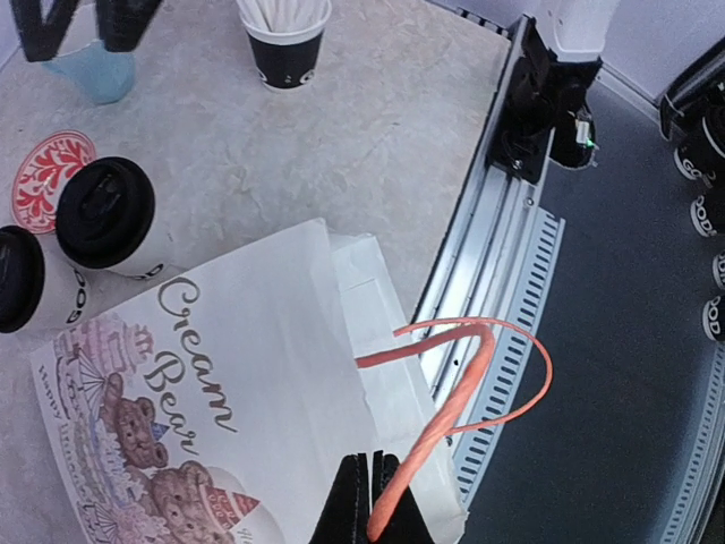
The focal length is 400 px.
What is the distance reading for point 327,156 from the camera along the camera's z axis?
411 millimetres

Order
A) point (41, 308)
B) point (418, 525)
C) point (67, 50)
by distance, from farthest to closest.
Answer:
1. point (67, 50)
2. point (41, 308)
3. point (418, 525)

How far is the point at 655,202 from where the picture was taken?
46.7 cm

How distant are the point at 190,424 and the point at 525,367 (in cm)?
32.9

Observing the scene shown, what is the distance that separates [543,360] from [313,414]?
1.036 ft

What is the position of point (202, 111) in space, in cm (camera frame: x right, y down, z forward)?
(-18.3, -18.3, 40.5)

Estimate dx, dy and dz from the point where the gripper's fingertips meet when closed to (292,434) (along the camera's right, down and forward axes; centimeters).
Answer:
(-3.3, 2.1, 7.1)

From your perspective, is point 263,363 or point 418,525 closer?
point 418,525

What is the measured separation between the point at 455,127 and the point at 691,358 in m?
0.46

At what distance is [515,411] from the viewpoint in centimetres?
37.0

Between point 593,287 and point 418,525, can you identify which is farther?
point 593,287

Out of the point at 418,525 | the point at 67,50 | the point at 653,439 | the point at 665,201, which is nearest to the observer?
the point at 418,525

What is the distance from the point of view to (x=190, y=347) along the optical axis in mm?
187

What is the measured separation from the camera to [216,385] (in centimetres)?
18.1

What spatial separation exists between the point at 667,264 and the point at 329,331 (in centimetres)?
52.2

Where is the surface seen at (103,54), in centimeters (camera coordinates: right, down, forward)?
(-27.3, -22.8, 31.4)

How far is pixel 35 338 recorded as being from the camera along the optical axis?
0.33 m

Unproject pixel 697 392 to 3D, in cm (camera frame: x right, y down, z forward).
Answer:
(47.4, 17.1, 41.2)

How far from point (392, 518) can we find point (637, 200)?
564 millimetres

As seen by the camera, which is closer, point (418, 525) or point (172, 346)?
point (418, 525)

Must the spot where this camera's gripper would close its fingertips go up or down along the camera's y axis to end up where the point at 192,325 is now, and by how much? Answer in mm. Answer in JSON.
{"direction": "up", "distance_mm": 24}

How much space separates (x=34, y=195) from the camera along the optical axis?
0.33 m

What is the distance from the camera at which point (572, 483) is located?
14.36 inches

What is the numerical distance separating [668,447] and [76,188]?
70.7 centimetres

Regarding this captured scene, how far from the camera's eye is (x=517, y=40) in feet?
1.65

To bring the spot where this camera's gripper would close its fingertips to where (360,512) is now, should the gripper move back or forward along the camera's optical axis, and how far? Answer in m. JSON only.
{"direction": "back", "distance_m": 0.021}

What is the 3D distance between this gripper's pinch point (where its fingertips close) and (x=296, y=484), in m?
0.09
